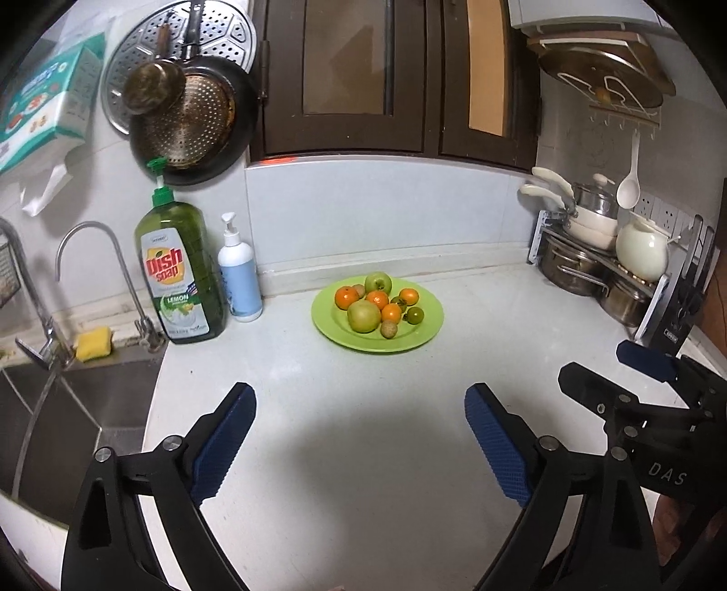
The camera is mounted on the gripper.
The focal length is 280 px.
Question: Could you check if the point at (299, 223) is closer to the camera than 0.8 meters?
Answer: yes

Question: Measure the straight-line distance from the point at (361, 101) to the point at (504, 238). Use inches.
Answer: ~19.7 inches

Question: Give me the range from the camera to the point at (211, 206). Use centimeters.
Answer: Close to 42.1 centimeters.

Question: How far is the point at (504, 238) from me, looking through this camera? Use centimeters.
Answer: About 67.0 centimeters.

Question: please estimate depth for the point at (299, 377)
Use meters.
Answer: Somewhere near 0.367 meters.

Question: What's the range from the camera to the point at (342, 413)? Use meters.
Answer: I'd estimate 0.319 meters.

